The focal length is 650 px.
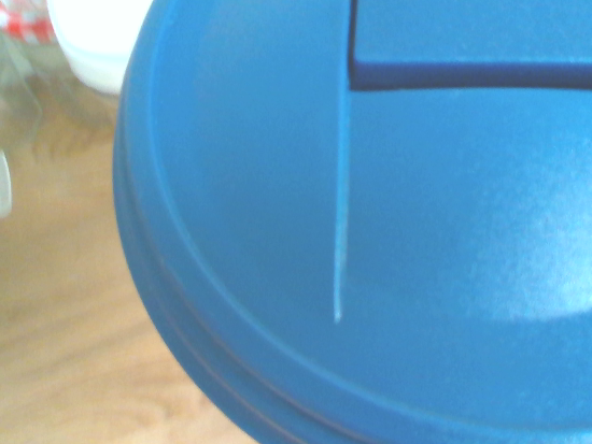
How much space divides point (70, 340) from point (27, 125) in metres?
0.161

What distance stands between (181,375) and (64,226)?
12.6 cm

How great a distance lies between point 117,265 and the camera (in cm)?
38.7

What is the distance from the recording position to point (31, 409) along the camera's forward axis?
34.6cm

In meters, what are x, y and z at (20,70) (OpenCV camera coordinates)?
(-0.186, -0.103, 0.444)

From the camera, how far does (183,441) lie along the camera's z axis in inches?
13.04

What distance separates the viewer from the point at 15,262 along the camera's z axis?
39.3 cm

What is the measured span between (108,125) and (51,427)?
196 millimetres

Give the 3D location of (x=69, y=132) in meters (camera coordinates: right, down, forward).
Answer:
(-0.152, -0.060, 0.440)

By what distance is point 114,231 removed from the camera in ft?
1.307

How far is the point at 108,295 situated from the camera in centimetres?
37.7

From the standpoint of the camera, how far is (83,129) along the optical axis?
44.1 cm

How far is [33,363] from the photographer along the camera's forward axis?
0.359 m

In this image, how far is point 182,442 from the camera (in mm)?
331

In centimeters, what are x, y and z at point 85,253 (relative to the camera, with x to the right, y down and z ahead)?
(-12.6, 1.9, 39.3)

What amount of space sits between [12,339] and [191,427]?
0.116 metres
